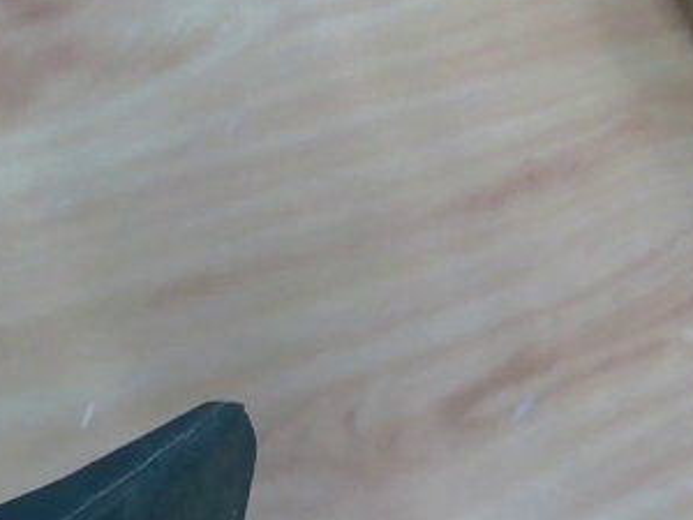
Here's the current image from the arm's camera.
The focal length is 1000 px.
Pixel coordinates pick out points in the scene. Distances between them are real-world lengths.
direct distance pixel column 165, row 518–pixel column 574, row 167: 34.5 cm
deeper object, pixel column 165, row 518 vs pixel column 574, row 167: pixel column 574, row 167
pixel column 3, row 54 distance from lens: 41.1 cm
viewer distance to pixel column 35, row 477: 36.8 cm
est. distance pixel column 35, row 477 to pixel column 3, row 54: 16.0 cm
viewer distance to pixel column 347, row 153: 42.2 cm
